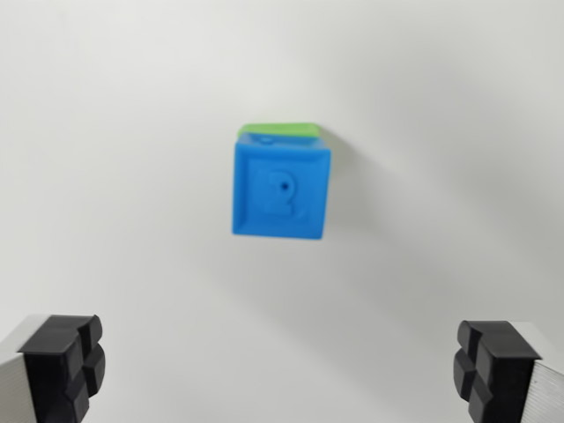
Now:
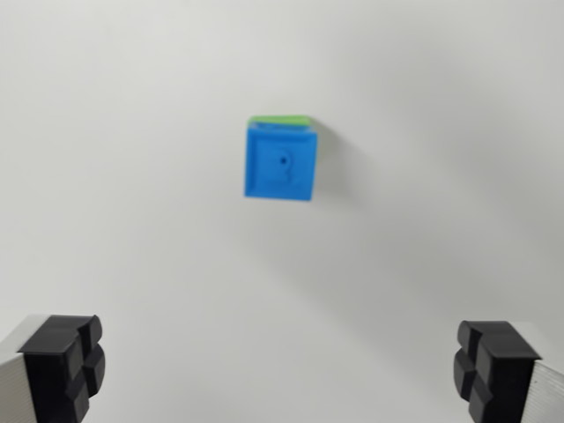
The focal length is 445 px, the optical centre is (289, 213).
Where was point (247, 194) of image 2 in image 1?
[236, 231]
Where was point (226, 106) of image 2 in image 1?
[211, 112]
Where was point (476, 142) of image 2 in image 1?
[527, 156]
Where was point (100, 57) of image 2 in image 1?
[50, 51]
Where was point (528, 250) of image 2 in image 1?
out of view
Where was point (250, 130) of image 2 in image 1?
[240, 147]
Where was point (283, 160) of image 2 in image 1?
[284, 186]
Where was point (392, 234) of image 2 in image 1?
[420, 270]
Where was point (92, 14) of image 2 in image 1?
out of view
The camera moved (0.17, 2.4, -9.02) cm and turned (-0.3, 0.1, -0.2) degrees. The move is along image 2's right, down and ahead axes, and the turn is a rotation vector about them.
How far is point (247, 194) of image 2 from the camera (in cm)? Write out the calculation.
Same point in image 1: (236, 231)
Lens distortion: small
Without the rotation = (236, 231) rotated by (0.3, -0.1, 0.2) degrees = (235, 228)
Shift in y = 228 - 194 = 34 px
Pixels from centre = 228 - 213 = 15 px
Depth = (focal length * move down - pixels from centre * move ahead) / shift = (445 * 2.4 - 15 * (-9.02)) / 34 = (1068 - (-135.3)) / 34 = 1203.3 / 34 = 35.4 cm
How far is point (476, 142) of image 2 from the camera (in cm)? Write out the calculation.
Same point in image 1: (527, 156)
Lens distortion: small
Without the rotation = (527, 156) rotated by (0.3, -0.1, 0.2) degrees = (526, 155)
Shift in x = 526 - 476 = 50 px
Pixels from centre = 526 - 289 = 237 px
Depth = (focal length * move right - pixels from centre * move ahead) / shift = (445 * 0.17 - 237 * (-9.02)) / 50 = (75.65 - (-2137.74)) / 50 = 2213.39 / 50 = 44.3 cm
